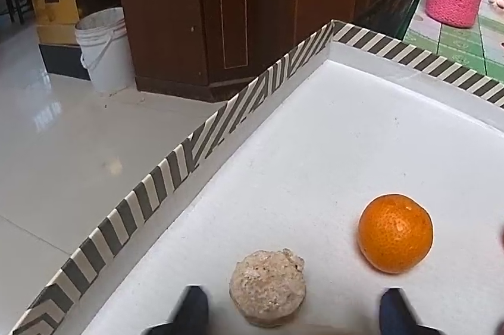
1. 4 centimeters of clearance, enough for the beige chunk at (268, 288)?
yes
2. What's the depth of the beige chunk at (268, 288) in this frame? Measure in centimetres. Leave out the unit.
13.0
